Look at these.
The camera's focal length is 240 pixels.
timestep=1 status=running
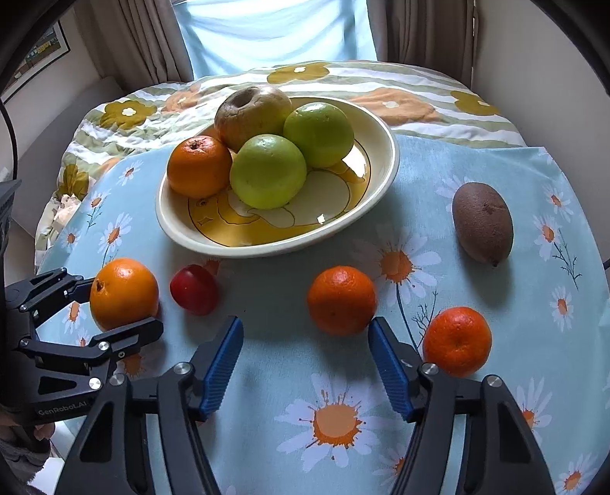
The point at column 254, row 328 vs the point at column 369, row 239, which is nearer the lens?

the point at column 254, row 328

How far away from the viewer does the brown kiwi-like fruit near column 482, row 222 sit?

0.117 m

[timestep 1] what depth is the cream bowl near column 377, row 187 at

0.138 m

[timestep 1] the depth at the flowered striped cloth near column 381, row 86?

0.660 m

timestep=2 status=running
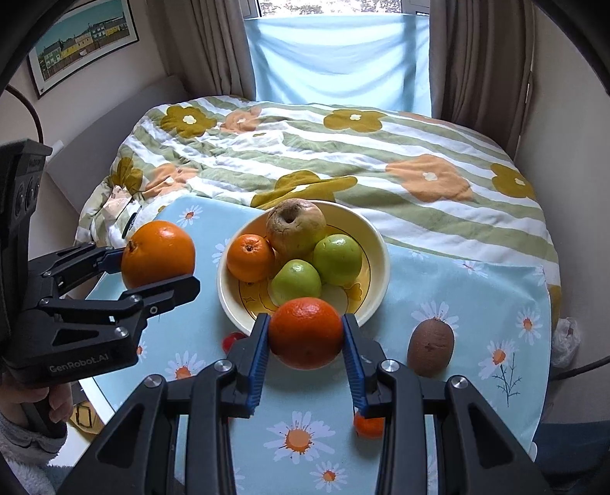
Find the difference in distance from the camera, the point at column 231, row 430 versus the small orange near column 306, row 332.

0.089 m

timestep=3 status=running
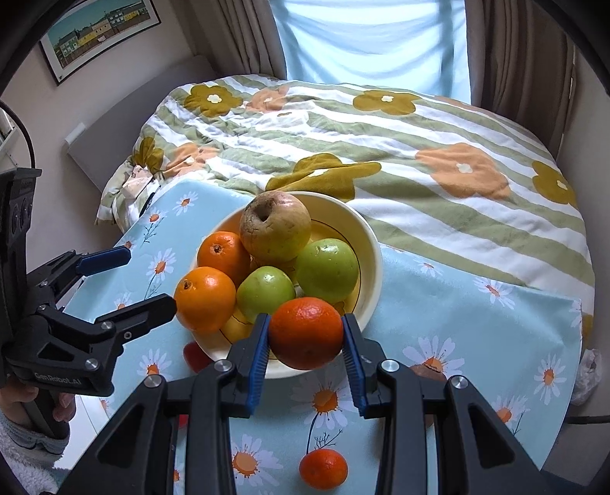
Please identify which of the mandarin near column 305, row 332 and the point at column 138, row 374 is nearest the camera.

the mandarin near column 305, row 332

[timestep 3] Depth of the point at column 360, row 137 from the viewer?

0.687 m

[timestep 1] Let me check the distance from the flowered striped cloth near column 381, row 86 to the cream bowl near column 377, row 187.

0.775 m

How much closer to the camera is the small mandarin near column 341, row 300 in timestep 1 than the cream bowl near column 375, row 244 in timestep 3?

0.100 m

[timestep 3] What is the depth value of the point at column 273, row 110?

0.952 m

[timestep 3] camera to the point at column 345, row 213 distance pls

0.243 m

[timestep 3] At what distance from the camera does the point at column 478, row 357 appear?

0.157 m

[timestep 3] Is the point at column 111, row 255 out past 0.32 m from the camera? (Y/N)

N

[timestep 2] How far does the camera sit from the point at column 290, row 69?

1.200 m

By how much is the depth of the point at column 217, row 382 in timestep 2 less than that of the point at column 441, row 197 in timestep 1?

0.106 m

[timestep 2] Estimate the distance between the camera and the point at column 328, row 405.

0.197 m

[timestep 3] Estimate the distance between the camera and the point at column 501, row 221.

0.413 m

